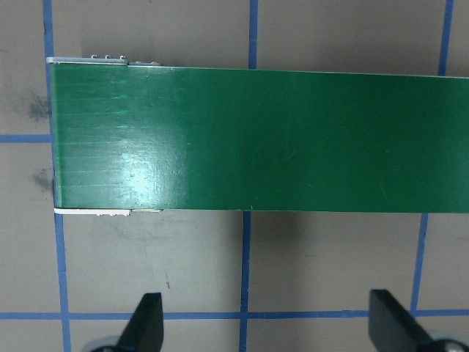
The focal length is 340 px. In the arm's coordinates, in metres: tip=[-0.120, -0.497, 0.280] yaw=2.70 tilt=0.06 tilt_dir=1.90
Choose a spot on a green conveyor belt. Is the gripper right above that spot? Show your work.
Green conveyor belt: at (149, 137)
Going straight down, the gripper lands at: (239, 200)
Gap right in the picture ~ -0.094 m
Gap up in the picture ~ 0.071 m
Picture right, in the arm's axes = (cos(yaw), sin(yaw)) = (cos(2.70), sin(2.70)) = (-0.904, 0.427)
Picture up, in the arm's axes = (-sin(yaw), cos(yaw)) = (-0.427, -0.904)
Move = gap right * picture right + gap up * picture up = -0.094 * (-0.904, 0.427) + 0.071 * (-0.427, -0.904) = (0.055, -0.104) m
New position = tip + move = (-0.120, -0.497) + (0.055, -0.104) = (-0.065, -0.601) m
Length of the move = sqrt(0.055**2 + (-0.104)**2) = 0.118 m
Lined up (within 0.02 m)? 0.118 >= 0.02, so no
